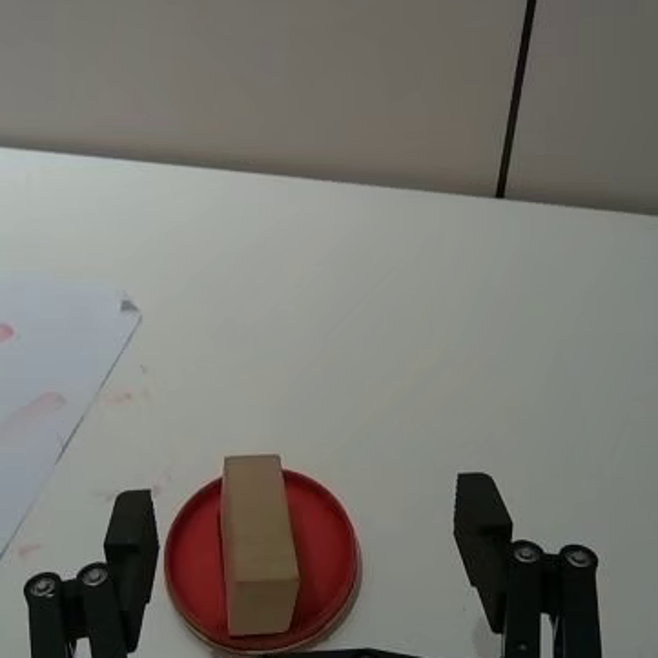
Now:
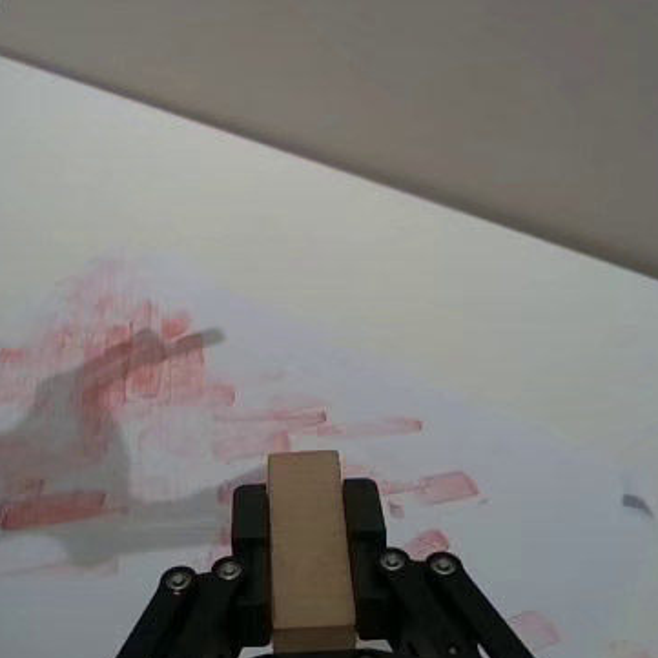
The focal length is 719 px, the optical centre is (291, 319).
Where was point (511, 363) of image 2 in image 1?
[44, 244]
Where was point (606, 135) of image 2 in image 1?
[87, 62]
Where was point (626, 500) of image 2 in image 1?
[122, 307]
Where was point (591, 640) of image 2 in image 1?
[91, 397]
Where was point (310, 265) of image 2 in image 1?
out of view
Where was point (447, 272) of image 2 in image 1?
out of view
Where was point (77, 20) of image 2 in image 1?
out of view
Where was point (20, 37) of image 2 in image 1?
out of view
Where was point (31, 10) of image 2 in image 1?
out of view
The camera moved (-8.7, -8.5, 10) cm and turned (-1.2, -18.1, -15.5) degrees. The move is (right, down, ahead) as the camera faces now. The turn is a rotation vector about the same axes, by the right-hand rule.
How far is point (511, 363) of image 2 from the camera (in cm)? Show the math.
Same point in image 1: (44, 244)
Lens distortion: small
Without the rotation = (44, 244) rotated by (1.2, 18.1, 15.5) degrees = (306, 202)
Disparity in x = 306 - 511 = -205 px
Pixels from centre = 306 - 291 = 15 px
Depth = (focal length × move right - pixels from centre × move ahead) / disparity = (719 × (-8.7) - 15 × 10) / (-205) = (-6255.3 - 150) / (-205) = -6405.3 / (-205) = 31.2 cm
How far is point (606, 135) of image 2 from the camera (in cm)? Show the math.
Same point in image 1: (87, 62)
Lens distortion: small
Without the rotation = (87, 62) rotated by (1.2, 18.1, 15.5) degrees = (392, 37)
Disparity in x = 392 - 606 = -214 px
Pixels from centre = 392 - 291 = 101 px
Depth = (focal length × move right - pixels from centre × move ahead) / disparity = (719 × (-8.7) - 101 × 10) / (-214) = (-6255.3 - 1010) / (-214) = -7265.3 / (-214) = 34.0 cm
